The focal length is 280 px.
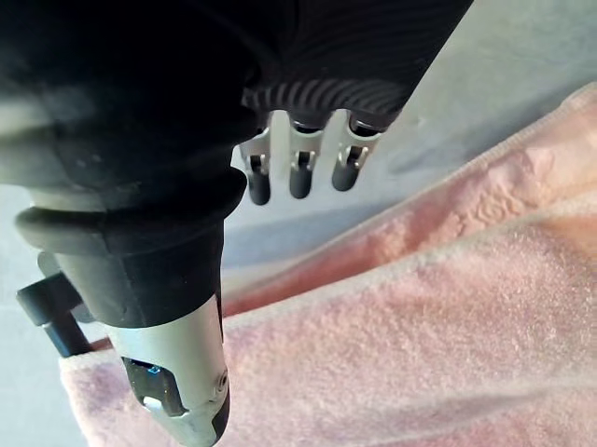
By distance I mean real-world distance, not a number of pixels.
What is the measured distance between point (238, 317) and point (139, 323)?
0.138 m

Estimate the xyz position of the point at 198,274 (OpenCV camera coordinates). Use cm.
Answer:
(-2.1, 0.9, 6.3)

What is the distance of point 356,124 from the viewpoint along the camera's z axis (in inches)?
4.37

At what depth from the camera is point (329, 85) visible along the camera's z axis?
2.67 inches

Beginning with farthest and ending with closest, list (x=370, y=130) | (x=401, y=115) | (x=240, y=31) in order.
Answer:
1. (x=401, y=115)
2. (x=370, y=130)
3. (x=240, y=31)

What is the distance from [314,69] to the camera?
61 millimetres

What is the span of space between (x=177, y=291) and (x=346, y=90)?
6.3 cm

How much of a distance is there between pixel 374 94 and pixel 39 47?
69mm

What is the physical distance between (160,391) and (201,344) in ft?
0.056

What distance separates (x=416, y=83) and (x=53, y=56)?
7.7 cm

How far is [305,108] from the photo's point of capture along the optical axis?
7.7 cm

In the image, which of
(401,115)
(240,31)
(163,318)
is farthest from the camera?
(401,115)

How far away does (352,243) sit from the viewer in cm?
19.2

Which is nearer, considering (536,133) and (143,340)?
(143,340)

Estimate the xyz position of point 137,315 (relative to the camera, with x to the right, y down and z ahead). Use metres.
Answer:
(-0.034, 0.018, 0.062)

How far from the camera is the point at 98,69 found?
3.5 centimetres

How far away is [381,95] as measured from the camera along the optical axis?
2.96 inches

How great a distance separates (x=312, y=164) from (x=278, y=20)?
10.7cm

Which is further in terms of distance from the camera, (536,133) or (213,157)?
(536,133)

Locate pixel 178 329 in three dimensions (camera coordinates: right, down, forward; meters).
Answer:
(-0.027, 0.023, 0.067)

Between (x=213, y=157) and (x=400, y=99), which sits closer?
(x=213, y=157)

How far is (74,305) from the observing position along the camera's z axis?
13.9cm

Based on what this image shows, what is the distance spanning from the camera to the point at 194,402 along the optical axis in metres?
0.081
